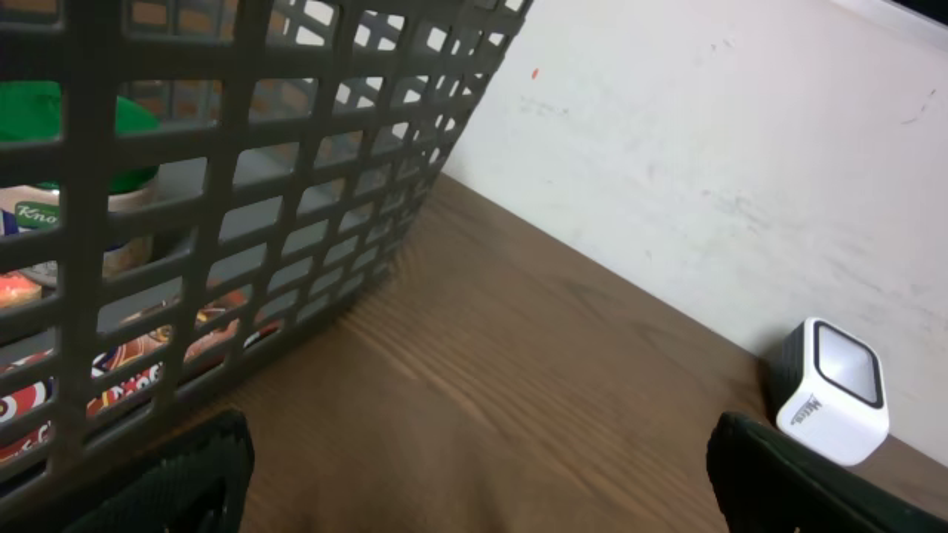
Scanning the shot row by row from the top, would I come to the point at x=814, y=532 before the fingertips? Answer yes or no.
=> no
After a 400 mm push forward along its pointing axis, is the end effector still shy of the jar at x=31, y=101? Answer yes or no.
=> no
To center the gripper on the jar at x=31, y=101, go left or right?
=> left
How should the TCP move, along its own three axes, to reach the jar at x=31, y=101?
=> 207 mm left / 44 mm up / 161 mm forward
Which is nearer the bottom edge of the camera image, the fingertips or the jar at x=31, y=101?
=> the fingertips
